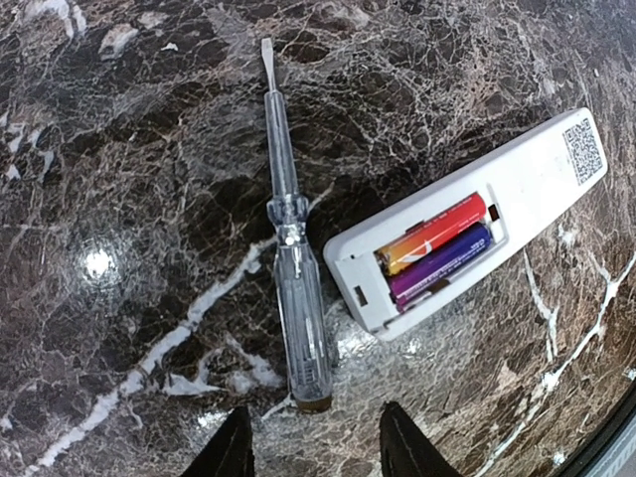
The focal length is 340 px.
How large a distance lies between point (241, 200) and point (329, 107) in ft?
0.147

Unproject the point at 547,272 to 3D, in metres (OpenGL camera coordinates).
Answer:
(0.118, -0.016, -0.141)

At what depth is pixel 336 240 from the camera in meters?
0.107

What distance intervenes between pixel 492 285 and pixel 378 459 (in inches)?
3.60

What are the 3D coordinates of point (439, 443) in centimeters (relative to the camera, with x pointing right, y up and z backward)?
(6.1, -9.6, -13.3)

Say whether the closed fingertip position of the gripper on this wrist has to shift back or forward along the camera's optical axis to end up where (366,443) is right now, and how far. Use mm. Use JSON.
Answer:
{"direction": "forward", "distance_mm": 33}

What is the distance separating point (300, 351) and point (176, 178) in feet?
0.229

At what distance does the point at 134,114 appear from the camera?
102 millimetres

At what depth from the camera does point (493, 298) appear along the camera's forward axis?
0.134m

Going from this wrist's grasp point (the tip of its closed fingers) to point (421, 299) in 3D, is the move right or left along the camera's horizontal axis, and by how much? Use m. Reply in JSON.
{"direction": "right", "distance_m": 0.033}

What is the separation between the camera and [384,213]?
10.7 centimetres

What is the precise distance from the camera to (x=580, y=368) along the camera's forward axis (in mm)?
154

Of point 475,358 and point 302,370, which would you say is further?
point 475,358

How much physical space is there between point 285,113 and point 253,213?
0.035m

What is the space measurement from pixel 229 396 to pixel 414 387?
0.075 m

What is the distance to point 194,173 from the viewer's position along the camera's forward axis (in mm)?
107

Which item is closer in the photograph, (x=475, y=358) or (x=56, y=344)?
(x=56, y=344)

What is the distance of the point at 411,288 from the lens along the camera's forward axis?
0.104 m

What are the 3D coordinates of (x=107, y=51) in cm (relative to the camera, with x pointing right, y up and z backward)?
(-7.4, 7.0, -9.7)

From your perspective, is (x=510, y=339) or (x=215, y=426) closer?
(x=215, y=426)

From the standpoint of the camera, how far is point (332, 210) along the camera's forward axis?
0.117m

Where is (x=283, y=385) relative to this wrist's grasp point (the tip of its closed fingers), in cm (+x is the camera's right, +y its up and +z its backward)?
(-1.2, 0.1, -2.4)

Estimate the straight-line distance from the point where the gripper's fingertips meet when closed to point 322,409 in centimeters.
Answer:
1.7

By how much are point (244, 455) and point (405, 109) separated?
0.129 meters

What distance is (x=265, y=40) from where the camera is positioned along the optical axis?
108 millimetres
